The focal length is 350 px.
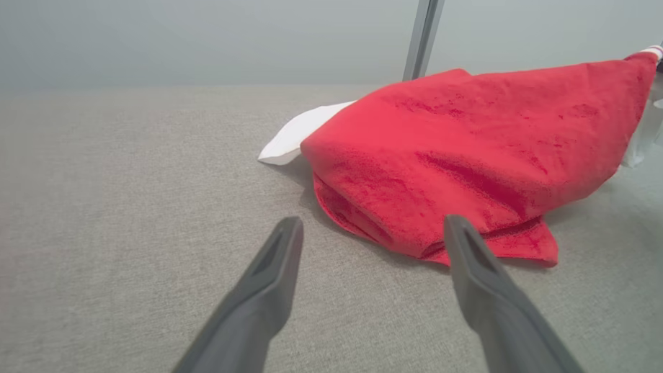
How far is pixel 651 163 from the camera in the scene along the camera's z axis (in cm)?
43.6

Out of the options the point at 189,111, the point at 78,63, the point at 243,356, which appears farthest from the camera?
the point at 78,63

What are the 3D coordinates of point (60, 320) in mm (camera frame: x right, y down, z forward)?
(-128, 63, 181)

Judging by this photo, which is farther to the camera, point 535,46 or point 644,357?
point 535,46

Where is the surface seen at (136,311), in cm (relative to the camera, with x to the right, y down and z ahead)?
(-9.6, 6.2, 18.8)

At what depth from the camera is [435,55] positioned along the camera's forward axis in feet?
2.794

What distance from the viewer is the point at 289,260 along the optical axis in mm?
90

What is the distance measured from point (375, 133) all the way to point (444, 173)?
0.054 metres

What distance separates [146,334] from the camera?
18.0cm

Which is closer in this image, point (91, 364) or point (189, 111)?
point (91, 364)

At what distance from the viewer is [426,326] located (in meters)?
0.201

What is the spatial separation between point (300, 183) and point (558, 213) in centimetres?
23.1

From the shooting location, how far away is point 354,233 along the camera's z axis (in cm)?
23.9

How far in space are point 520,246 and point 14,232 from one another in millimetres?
317

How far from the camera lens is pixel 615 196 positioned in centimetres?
34.8

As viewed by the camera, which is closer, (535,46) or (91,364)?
(91,364)

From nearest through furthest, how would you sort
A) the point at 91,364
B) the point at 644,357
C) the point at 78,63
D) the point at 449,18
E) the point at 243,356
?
the point at 243,356
the point at 91,364
the point at 644,357
the point at 78,63
the point at 449,18

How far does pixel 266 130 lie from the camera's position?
13.27 inches

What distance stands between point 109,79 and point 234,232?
55.0cm

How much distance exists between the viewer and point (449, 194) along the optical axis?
22.8 centimetres

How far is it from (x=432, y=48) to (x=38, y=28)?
29.16 inches

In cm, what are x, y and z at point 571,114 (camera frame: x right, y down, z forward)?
(17.9, -5.4, 24.6)

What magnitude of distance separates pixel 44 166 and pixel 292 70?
53.2 cm
